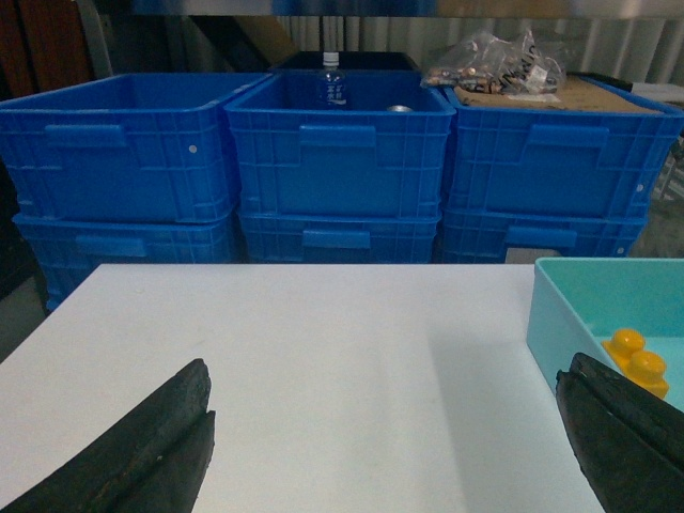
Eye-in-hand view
The fingertips would draw level with the box at (550, 310) after a forward move of 25.9 centimeters.
To bring the tool in line with the box at (550, 310), nudge it right.
